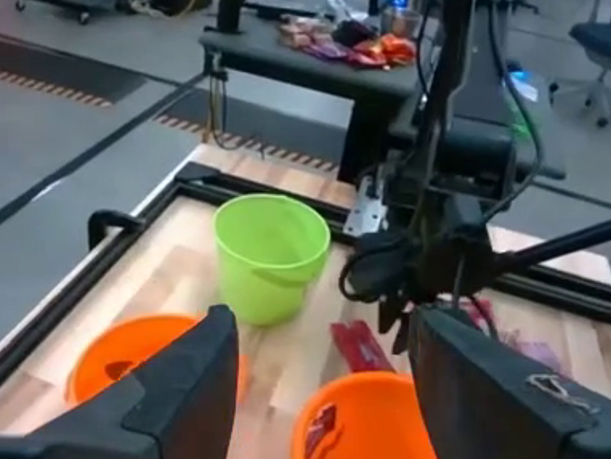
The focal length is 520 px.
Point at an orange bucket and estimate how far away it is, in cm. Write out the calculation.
Position in the image: (140, 336)
Opposite edges: (65, 388), (169, 315)
Apparent span = √((169 - 65)² + (388 - 315)²) = 127 px
True span ≈ 11.5 cm
Distance from the camera = focal length × true span / apparent span = 520 × 11.5 / 127 = 47.1 cm
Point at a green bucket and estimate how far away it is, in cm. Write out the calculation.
Position in the image: (271, 233)
Opposite edges: (271, 194), (271, 323)
Apparent span = 323 - 194 = 129 px
True span ≈ 17.1 cm
Distance from the camera = focal length × true span / apparent span = 520 × 17.1 / 129 = 68.9 cm
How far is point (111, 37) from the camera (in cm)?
380.5
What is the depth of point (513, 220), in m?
2.603
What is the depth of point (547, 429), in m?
0.060
